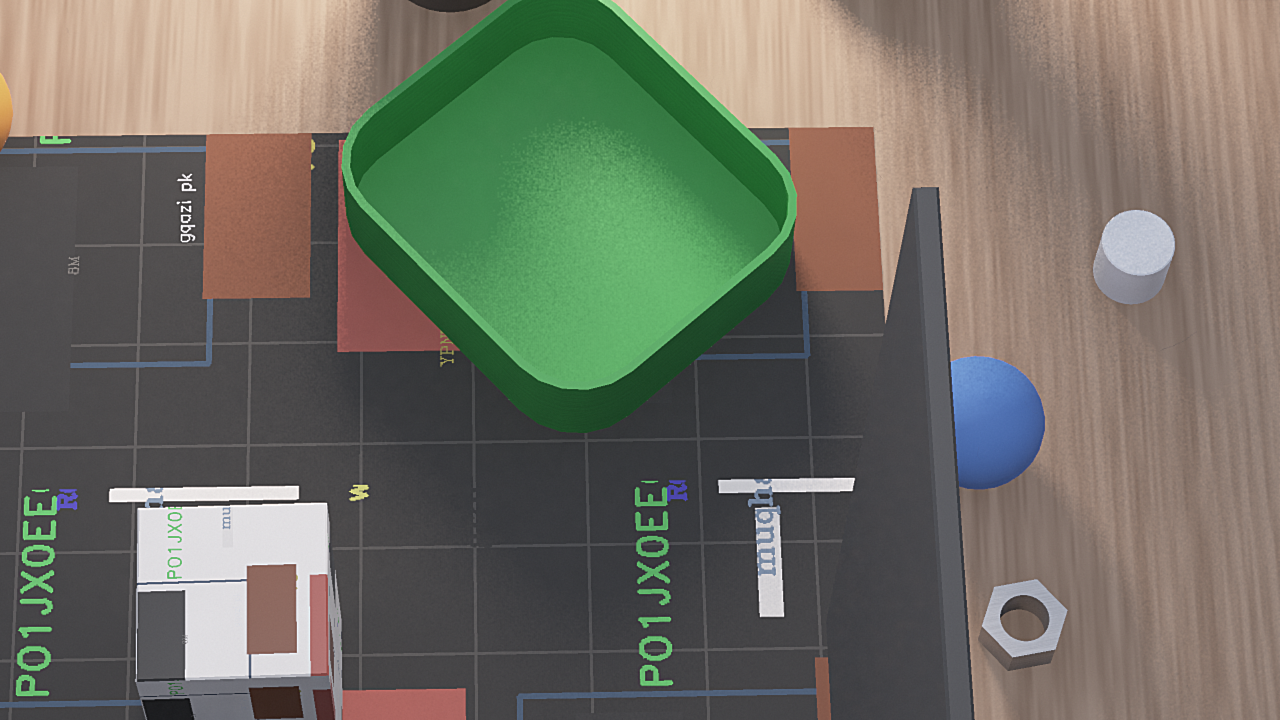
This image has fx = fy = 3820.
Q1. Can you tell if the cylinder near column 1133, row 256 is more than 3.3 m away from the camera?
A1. no

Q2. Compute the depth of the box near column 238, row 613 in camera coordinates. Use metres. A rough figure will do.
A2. 1.5 m

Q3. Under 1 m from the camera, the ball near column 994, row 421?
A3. no

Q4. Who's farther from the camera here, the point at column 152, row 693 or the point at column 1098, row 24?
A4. the point at column 1098, row 24

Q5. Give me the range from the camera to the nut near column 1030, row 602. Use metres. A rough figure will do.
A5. 1.6 m

